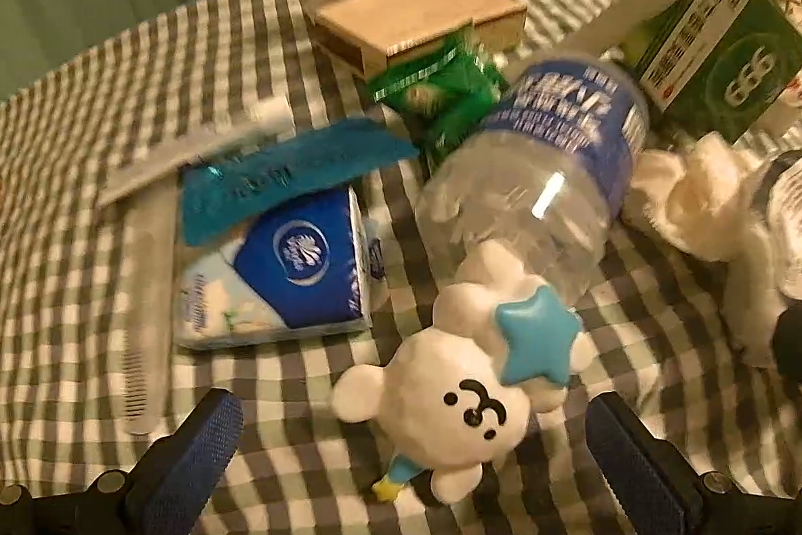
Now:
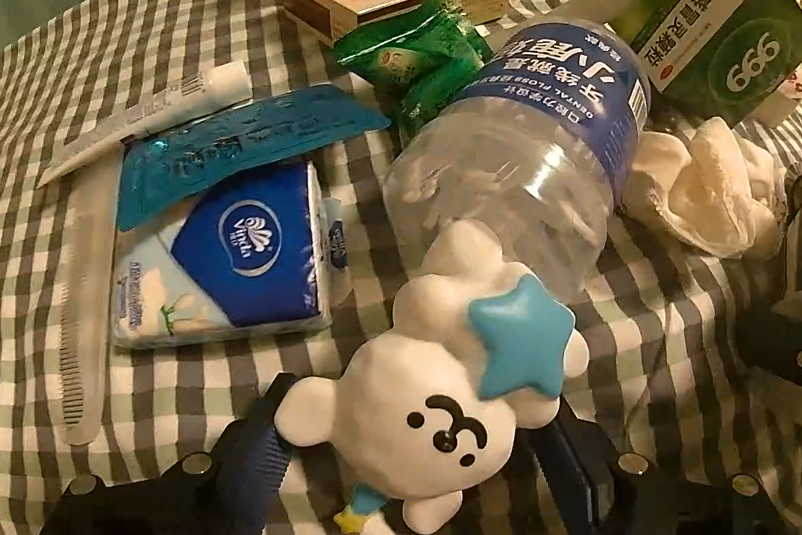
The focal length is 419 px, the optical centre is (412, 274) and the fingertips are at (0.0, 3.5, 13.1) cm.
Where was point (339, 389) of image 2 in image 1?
[387, 373]
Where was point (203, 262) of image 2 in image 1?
[260, 274]
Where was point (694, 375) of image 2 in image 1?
[700, 364]
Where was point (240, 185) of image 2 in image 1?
[291, 208]
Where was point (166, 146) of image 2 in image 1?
[221, 173]
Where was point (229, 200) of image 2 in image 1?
[282, 220]
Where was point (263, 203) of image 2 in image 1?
[312, 223]
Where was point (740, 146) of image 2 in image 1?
[734, 159]
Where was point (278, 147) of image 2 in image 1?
[323, 175]
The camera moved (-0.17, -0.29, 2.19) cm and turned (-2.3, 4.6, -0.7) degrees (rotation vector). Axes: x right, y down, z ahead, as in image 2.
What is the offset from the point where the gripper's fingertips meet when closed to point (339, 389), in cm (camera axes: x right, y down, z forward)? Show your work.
Match in image 1: (387, 373)
Lens distortion: small
Without the rotation = (387, 373) rotated by (2.3, -4.6, 0.7) degrees = (352, 356)
Shift in y = 356 - 389 = -33 px
Pixels from centre = 356 - 274 = 82 px
Depth = (focal length × move down - pixels from centre × move ahead) / shift = (419 × (-0.29) - 82 × 2.19) / (-33) = (-121.51 - 179.58) / (-33) = -301.09 / (-33) = 9.1 cm
Right of the camera = (x - centre x) × depth / focal length = (339 - 412) × 9.1 / 419 = -1.6 cm
Down from the camera = (y - centre y) × depth / focal length = (389 - 274) × 9.1 / 419 = 2.5 cm
Offset = (right, down, depth) - fingertips = (-1.6, 2.5, 9.1) - (0.0, 3.5, 13.1) = (-1.6, -1.0, -4.0) cm
Between the fingers? no
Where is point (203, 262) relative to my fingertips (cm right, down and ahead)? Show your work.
Match in image 1: (260, 274)
Lens distortion: too large to triangulate
Estimated depth ≈ 11.3 cm
Right of the camera ≈ -6.2 cm
Down from the camera ≈ -0.3 cm
Offset = (right, down, depth) - fingertips = (-6.2, -0.3, 11.3) - (0.0, 3.5, 13.1) = (-6.2, -3.8, -1.8) cm
Between the fingers? no
